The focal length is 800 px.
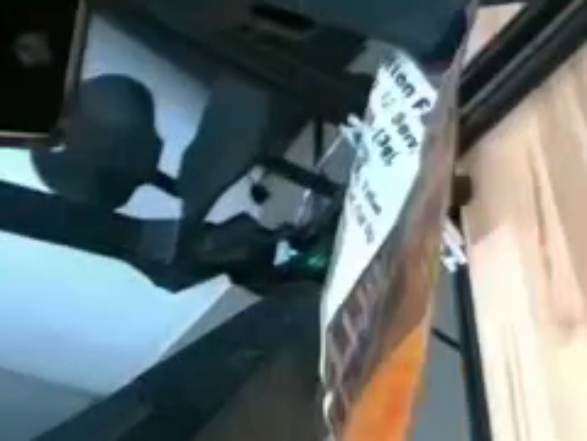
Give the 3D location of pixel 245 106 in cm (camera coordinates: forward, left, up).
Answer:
(199.9, 10.9, 28.3)

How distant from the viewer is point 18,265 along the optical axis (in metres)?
3.126

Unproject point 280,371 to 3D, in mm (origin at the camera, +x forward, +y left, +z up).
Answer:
(88, 1, -16)

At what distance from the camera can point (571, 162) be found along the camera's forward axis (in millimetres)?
550

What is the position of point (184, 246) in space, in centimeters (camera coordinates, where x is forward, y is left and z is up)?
(77.4, 9.7, -2.3)

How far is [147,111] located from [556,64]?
1.640 metres

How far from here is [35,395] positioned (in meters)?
3.275

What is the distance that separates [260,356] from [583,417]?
0.425 m

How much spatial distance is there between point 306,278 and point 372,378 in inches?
28.78

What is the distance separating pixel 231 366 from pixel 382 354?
1.41 inches

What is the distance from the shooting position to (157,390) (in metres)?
0.077

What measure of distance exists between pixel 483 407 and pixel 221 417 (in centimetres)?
50.2

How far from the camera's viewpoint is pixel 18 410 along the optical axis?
320.9 centimetres

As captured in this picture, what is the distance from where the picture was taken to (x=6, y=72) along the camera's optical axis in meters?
0.191

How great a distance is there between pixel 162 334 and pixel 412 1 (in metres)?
3.351

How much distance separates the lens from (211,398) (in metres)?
0.074

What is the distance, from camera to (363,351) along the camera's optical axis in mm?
110

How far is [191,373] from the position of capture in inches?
3.16
